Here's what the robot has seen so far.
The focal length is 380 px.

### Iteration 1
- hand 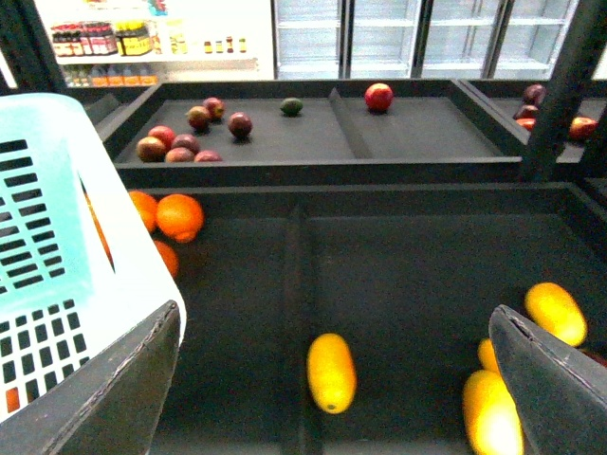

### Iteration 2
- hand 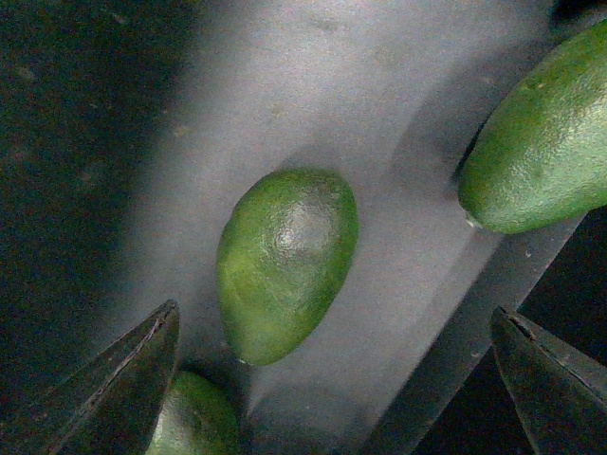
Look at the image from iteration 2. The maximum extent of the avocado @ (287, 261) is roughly 0.089 metres.
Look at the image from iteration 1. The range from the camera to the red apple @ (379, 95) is 1.140 metres.
